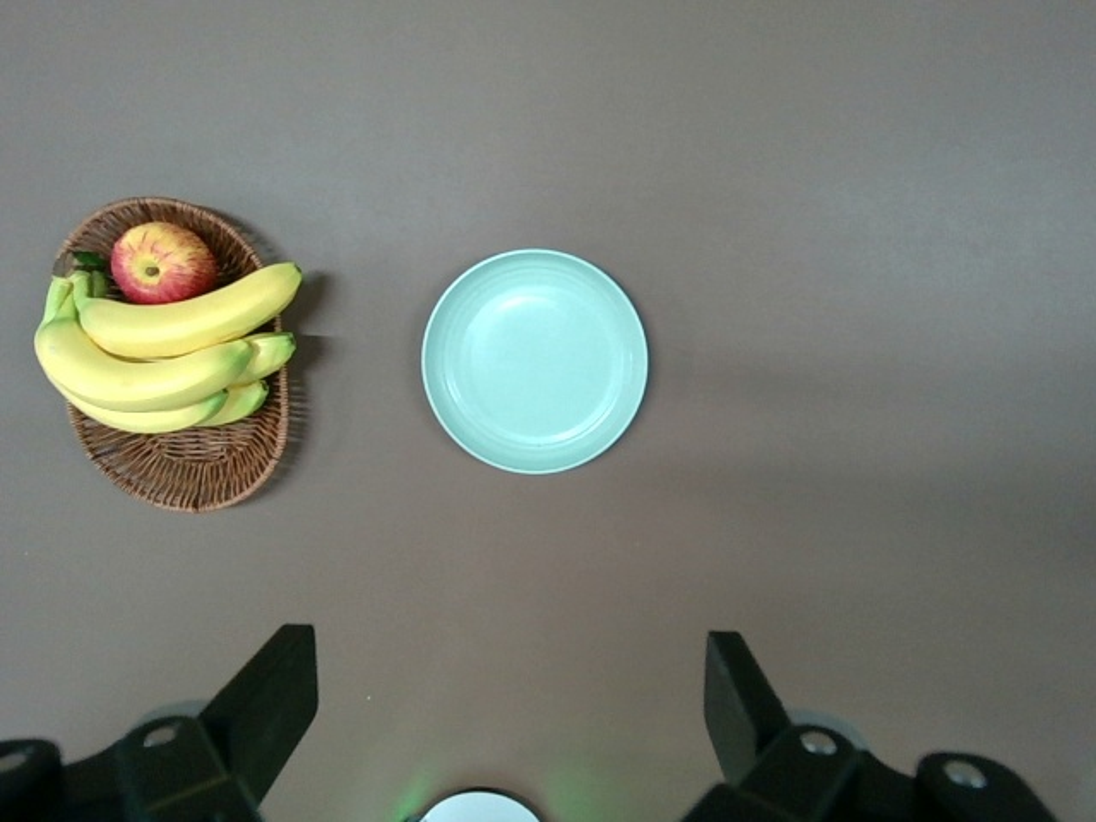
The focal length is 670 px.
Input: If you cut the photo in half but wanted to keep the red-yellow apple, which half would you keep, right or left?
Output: left
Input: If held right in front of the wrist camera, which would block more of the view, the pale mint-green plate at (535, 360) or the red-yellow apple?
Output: the pale mint-green plate
